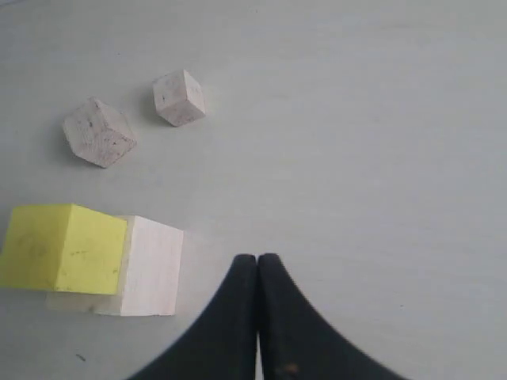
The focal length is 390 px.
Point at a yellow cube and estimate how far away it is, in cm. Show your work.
Location: (60, 247)
Endpoints: (59, 291), (66, 204)
Span in pixels = √((66 − 59)² + (291 − 204)²) = 87 px
Real span ≈ 6.0 cm
Distance from the camera = focal length × real span ÷ span in pixels = 390 × 6.0 ÷ 87 = 26.9 cm
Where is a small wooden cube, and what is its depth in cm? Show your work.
Location: (177, 91)
Endpoints: (169, 73), (187, 122)
Span in pixels = √((187 − 169)² + (122 − 73)²) = 52 px
Real span ≈ 5.5 cm
Distance from the camera = focal length × real span ÷ span in pixels = 390 × 5.5 ÷ 52 = 41.2 cm
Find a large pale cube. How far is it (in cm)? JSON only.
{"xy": [99, 134], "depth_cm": 41.9}
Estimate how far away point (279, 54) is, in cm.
41.9
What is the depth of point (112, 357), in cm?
38.9
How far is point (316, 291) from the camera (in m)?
0.334
